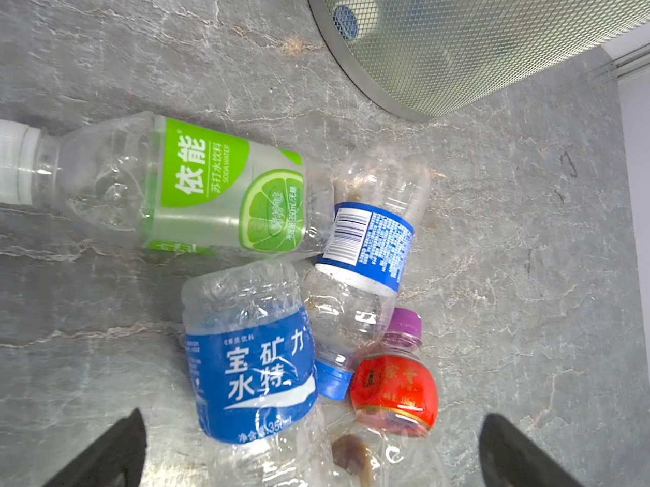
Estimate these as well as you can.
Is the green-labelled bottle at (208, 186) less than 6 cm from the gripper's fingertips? No
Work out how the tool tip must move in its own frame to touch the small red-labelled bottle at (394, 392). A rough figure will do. Right: 6 cm / down: 9 cm / forward: 10 cm
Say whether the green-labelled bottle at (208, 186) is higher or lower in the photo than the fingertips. Higher
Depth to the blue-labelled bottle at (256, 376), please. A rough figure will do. 16 cm
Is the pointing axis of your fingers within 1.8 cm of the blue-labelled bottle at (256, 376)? No
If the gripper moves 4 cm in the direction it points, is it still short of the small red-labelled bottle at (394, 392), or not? Yes
